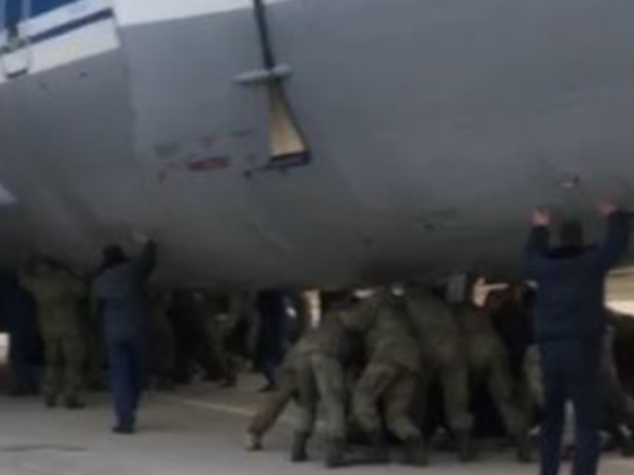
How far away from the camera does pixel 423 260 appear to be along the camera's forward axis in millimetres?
10678

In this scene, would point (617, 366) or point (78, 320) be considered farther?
point (78, 320)

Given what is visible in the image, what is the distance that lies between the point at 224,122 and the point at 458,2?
1660mm

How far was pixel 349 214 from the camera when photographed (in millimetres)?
10413

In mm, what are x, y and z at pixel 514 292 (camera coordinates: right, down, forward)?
(1123, 311, 11605)

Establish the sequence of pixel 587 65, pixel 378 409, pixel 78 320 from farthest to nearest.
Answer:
1. pixel 78 320
2. pixel 378 409
3. pixel 587 65

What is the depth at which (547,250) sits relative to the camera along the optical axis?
9.53 meters

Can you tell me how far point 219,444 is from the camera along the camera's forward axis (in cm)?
1249

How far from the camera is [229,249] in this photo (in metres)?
11.6

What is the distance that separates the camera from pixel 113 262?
41.9 feet

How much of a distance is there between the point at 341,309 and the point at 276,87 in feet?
6.15

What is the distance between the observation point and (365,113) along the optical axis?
32.3 feet

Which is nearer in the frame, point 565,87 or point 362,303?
point 565,87

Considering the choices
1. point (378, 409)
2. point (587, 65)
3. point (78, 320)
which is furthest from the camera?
point (78, 320)

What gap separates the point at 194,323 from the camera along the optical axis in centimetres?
1658

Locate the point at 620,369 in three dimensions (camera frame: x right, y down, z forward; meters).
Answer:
(1.74, 0.76, 11.70)

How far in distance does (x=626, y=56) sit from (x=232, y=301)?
8.40 meters

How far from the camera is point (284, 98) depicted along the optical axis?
10.1 m

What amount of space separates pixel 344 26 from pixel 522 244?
1430mm

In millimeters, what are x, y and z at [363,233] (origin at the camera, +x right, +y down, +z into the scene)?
(241, -20, 10523)

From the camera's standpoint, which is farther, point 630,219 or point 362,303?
point 362,303

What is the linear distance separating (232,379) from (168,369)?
1.98 feet

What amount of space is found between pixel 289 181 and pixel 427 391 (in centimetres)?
162
